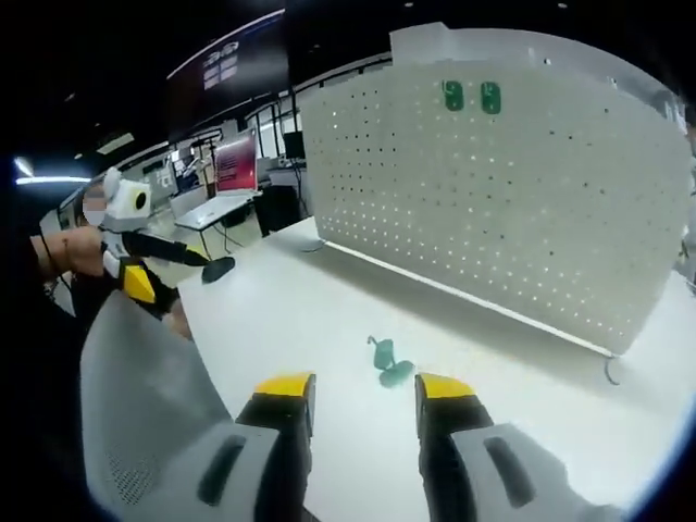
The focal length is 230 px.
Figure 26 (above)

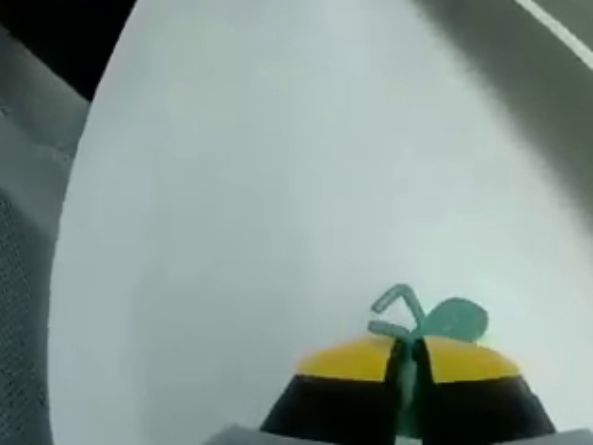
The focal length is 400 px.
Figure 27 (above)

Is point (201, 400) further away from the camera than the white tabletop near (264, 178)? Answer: No
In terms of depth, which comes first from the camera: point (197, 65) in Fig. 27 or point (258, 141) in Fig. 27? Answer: Point (258, 141) in Fig. 27 is nearer.
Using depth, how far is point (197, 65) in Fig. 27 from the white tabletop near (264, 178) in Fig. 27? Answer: About 14.5 cm, straight-line.
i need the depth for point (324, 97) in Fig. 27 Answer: 24.1 cm.
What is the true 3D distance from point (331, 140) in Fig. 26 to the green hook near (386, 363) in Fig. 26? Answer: Around 40.4 cm.
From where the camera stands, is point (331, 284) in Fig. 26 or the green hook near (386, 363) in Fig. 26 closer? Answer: The green hook near (386, 363) in Fig. 26, it seems.
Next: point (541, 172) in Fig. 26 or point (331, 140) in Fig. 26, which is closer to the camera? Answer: Should be point (541, 172) in Fig. 26.
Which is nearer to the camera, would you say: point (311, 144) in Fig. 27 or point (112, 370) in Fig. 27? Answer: Pretty sure it's point (112, 370) in Fig. 27.
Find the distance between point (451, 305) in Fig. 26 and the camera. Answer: Around 35.7 cm.
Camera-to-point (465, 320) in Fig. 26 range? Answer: Its depth is about 32.3 cm.
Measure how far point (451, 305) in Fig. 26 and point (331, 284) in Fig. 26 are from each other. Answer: Best guess: 22.2 cm.
